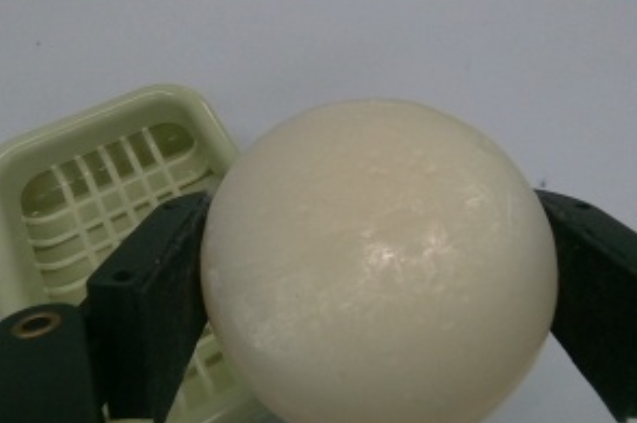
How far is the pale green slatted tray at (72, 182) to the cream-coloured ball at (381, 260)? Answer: approx. 14.6cm
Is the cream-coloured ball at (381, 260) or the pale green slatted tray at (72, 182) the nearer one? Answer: the cream-coloured ball
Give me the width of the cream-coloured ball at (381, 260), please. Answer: approx. 6.0cm
